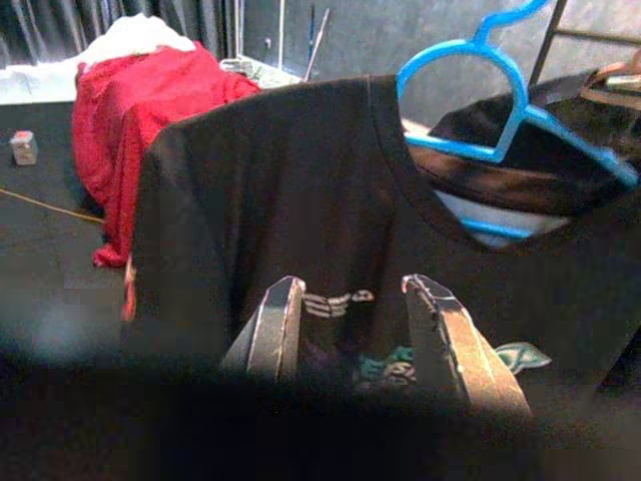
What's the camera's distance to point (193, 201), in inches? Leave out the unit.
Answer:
10.9
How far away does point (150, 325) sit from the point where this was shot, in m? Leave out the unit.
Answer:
0.311
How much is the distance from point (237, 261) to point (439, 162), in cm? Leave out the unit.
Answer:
16.2
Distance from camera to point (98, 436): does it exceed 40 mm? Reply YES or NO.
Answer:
YES
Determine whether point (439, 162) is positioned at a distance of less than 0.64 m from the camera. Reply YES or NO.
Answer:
YES
